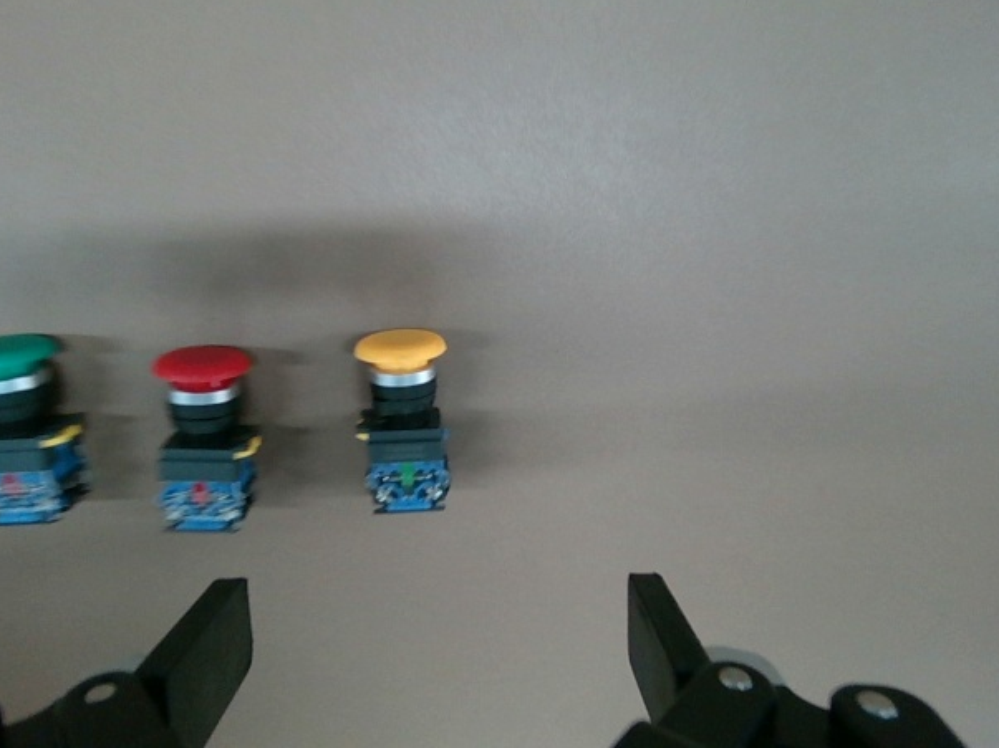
A sideways reach starts at the green button at (4, 358) and ends at the red button at (196, 368). Which image direction is that, left or right?
Right
Answer true or false: the green button at (4, 358) is to the left of the red button at (196, 368).
True
